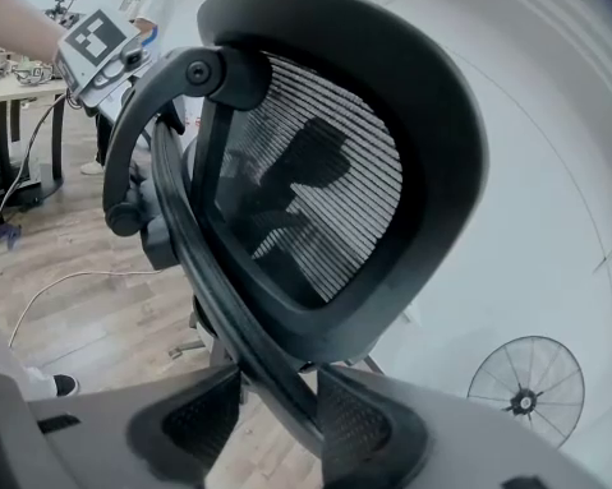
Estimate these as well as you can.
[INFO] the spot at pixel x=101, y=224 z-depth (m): 0.836
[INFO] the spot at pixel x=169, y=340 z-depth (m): 0.734
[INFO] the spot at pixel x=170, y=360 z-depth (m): 0.672
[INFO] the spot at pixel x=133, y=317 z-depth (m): 0.676
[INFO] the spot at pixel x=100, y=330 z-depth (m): 0.521
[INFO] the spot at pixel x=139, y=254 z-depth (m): 0.920
